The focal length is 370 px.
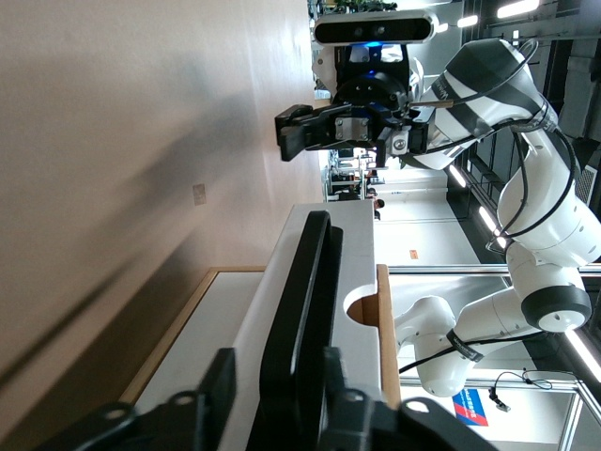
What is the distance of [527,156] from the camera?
1.644ft

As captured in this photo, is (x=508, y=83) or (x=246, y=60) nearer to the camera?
(x=508, y=83)

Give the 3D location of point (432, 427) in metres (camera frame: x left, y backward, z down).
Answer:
(-0.035, -0.098, 0.054)

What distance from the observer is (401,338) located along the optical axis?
2.983 feet

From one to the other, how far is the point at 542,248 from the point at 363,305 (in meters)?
0.368

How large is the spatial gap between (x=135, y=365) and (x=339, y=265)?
18.8 cm

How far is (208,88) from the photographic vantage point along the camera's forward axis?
45.2 cm

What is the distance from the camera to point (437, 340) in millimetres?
868

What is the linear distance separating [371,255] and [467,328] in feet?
2.230

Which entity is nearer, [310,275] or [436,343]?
[310,275]

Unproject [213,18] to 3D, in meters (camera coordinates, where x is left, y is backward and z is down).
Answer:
(0.117, -0.472, -0.276)

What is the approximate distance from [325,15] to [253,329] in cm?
28.8

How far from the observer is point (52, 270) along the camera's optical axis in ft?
0.716

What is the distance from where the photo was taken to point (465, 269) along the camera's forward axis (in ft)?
5.185

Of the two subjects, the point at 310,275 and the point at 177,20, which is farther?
the point at 177,20

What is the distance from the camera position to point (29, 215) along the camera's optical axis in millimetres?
205

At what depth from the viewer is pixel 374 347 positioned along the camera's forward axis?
0.634ft
